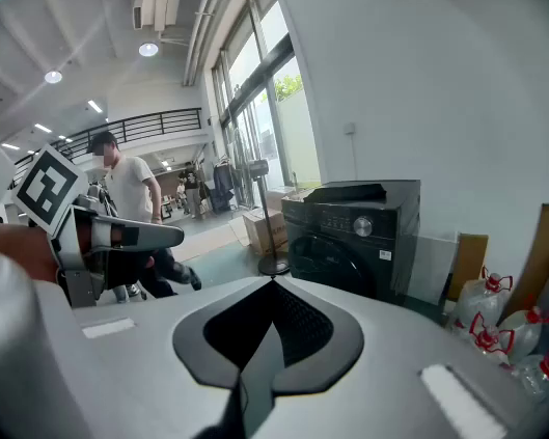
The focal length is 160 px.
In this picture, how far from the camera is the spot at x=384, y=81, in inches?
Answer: 26.2
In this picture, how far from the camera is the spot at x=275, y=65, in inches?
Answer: 63.2
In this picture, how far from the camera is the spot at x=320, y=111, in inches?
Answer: 46.1
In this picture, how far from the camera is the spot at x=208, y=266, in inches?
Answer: 71.5
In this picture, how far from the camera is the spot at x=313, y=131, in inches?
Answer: 51.9
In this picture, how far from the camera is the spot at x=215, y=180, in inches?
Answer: 143.8
